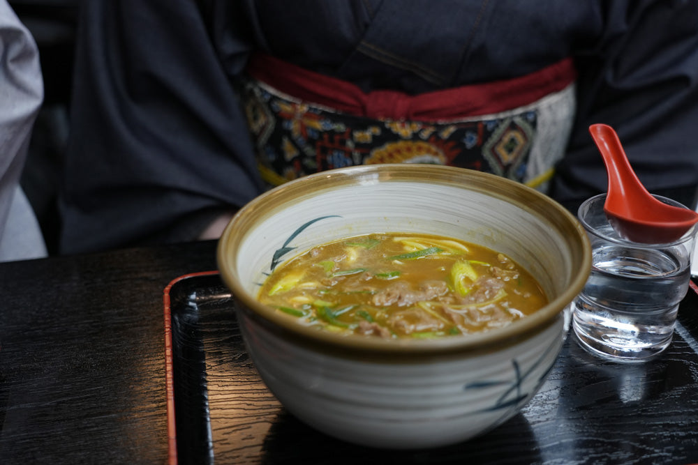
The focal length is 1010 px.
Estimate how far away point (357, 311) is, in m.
0.538
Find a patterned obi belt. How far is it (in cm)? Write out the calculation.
Pixel: (407, 124)
Endpoints: (248, 121), (569, 127)
Apparent size = sqrt((569 - 248)**2 + (127 - 121)**2) = 321 px
Real size ~ 29.4 cm
Depth = focal length * real size / apparent size = 1010 * 29.4 / 321 = 92.5 cm
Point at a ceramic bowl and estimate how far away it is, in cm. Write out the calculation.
Pixel: (404, 368)
Endpoints: (236, 304), (580, 290)
Apparent size = sqrt((580 - 236)**2 + (304 - 290)**2) = 344 px
Real size ~ 16.5 cm
Depth = focal length * real size / apparent size = 1010 * 16.5 / 344 = 48.4 cm
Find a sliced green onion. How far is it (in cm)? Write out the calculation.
Pixel: (417, 254)
Endpoints: (390, 258), (442, 249)
Apparent size = sqrt((442 - 390)**2 + (258 - 249)**2) = 53 px
Real size ~ 3.2 cm
Depth = focal length * real size / apparent size = 1010 * 3.2 / 53 = 61.0 cm
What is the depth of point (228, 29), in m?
0.917
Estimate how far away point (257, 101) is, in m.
0.958
